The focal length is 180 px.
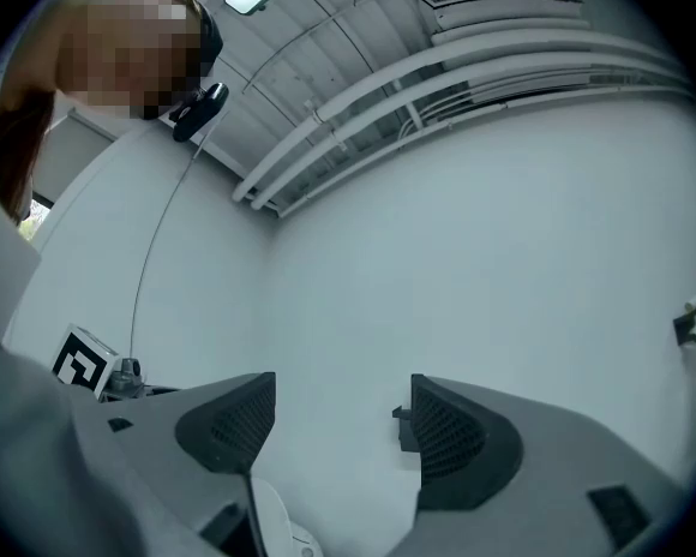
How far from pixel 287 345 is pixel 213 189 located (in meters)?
1.32

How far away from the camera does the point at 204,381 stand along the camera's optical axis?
73.7cm

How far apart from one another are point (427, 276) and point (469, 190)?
471 mm

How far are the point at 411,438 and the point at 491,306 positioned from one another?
1.582 feet

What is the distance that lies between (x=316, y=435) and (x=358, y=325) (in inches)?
20.84

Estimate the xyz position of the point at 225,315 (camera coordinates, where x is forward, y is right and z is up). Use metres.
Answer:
(0.982, -0.773, -0.226)

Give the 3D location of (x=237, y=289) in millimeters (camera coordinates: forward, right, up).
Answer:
(1111, -760, -73)

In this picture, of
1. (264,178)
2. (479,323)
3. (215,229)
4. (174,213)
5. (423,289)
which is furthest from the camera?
(264,178)

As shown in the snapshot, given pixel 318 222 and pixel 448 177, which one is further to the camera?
pixel 318 222

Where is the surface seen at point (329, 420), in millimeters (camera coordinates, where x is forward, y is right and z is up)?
(633, -71, -596)

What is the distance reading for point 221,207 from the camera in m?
1.17

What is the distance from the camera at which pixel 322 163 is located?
145.4 centimetres

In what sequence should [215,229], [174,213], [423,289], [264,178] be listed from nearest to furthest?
1. [423,289]
2. [174,213]
3. [215,229]
4. [264,178]

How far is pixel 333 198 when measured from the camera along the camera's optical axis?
1263mm

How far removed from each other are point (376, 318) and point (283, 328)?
0.58m

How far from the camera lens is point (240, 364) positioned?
3.107 feet

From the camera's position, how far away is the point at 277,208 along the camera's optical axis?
4.827ft

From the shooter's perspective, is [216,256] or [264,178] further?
[264,178]

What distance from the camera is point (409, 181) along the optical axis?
0.93 m

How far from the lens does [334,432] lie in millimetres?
599

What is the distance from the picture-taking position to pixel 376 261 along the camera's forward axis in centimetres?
84.8

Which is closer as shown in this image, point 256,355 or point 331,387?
point 331,387

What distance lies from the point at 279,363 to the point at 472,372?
2.996 ft
